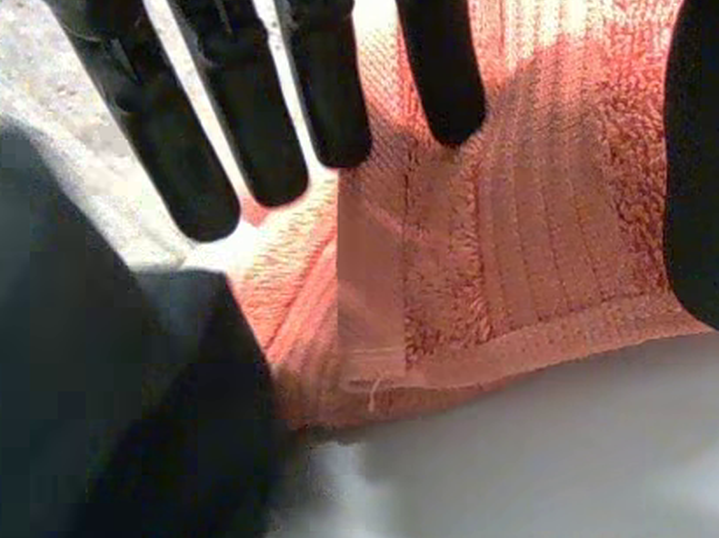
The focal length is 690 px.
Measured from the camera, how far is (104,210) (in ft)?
1.810

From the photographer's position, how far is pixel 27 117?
1.733 feet

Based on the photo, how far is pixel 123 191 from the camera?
1.837 ft

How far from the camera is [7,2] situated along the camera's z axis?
0.527 metres
